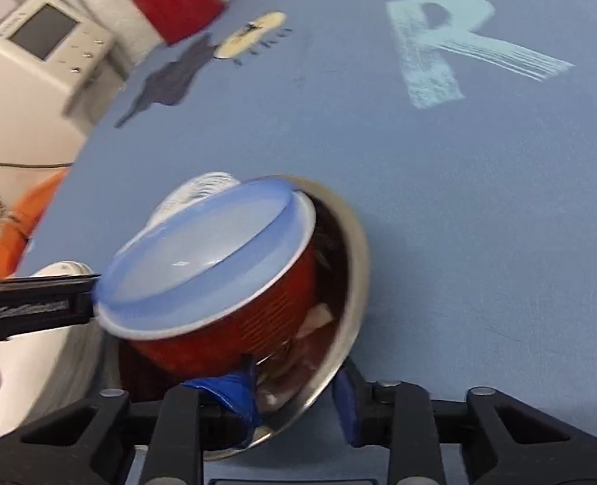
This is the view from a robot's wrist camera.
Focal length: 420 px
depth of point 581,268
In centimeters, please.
16 centimeters.

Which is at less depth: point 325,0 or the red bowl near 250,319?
The red bowl near 250,319.

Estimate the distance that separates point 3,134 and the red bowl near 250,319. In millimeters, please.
919 millimeters.

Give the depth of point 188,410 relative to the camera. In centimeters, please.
8 centimeters.

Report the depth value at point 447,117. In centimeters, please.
25 centimeters.

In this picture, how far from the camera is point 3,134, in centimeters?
75 centimeters.

